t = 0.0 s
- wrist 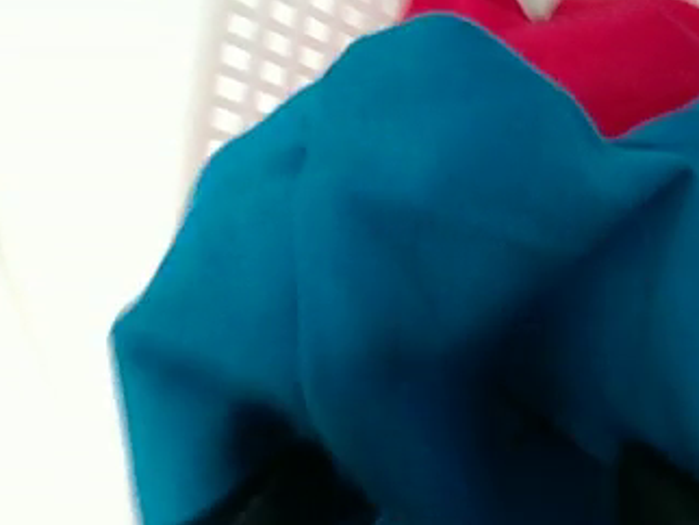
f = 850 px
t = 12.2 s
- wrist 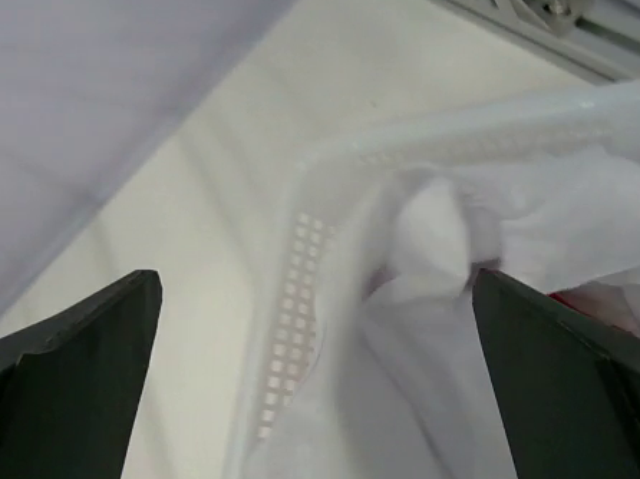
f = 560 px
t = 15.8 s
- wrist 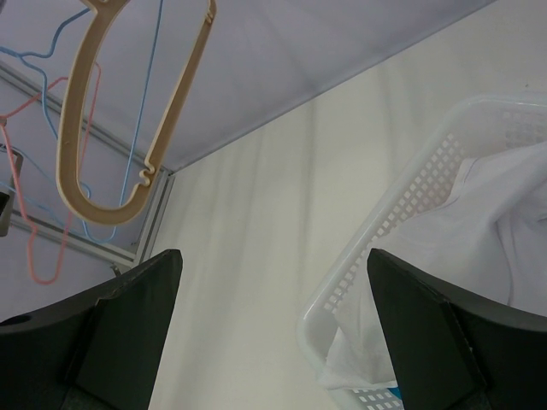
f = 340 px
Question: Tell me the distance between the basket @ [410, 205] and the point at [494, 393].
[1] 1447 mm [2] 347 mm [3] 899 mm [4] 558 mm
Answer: 2

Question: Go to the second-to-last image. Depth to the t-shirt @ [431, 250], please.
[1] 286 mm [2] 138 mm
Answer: 1

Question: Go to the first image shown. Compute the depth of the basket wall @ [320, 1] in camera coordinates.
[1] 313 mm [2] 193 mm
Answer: 1

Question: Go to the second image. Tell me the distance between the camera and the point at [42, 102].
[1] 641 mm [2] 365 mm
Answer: 1

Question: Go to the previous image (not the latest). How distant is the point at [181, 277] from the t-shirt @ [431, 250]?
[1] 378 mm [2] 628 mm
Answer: 1

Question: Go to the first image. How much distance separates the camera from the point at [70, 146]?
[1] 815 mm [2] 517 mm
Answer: 2

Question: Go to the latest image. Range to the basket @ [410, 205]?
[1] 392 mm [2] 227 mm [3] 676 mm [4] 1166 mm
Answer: 1

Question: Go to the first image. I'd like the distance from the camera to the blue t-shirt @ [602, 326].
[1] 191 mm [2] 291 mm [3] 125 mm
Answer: 3

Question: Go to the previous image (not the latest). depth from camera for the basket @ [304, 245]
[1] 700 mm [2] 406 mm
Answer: 2

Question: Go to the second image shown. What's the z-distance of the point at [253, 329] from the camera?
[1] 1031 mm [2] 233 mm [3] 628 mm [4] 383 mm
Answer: 4

